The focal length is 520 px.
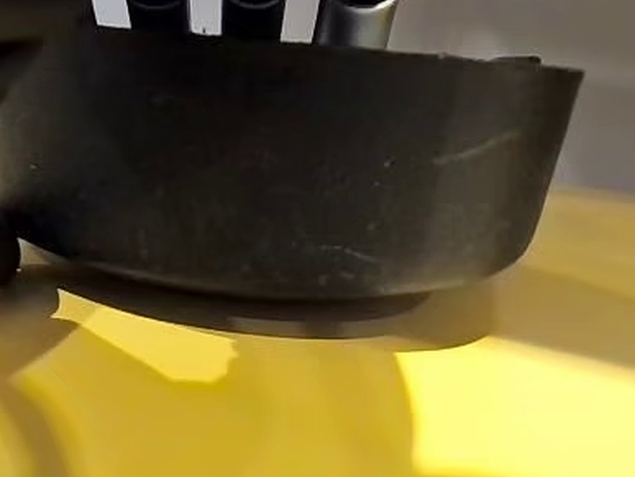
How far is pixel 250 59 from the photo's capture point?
0.088 metres

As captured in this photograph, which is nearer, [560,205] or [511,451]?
[511,451]

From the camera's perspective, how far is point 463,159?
0.349ft

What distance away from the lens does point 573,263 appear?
0.616 feet

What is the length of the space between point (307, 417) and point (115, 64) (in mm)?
73

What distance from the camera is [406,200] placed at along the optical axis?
0.107 meters

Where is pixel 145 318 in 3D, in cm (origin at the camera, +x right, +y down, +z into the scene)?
(-4.0, 1.9, 11.6)

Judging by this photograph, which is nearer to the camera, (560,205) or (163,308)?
(163,308)

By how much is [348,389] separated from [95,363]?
0.051 meters

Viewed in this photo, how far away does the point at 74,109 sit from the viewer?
0.090 m

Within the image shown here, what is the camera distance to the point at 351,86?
0.306 feet

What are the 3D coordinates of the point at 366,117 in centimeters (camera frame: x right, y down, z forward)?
(0.9, -2.2, 9.6)

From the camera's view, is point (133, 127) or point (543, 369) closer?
point (133, 127)

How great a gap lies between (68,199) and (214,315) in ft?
0.142

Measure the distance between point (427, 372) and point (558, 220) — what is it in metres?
0.134

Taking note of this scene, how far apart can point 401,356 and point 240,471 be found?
0.159 ft

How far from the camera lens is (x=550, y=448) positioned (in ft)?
0.346

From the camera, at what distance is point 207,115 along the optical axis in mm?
90

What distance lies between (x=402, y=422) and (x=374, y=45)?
0.316ft

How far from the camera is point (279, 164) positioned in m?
0.097

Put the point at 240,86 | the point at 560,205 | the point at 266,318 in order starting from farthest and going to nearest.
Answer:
the point at 560,205, the point at 266,318, the point at 240,86

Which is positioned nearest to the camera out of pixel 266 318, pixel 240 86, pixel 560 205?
pixel 240 86

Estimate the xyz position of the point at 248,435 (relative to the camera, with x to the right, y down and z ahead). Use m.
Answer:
(-0.012, 0.034, 0.093)
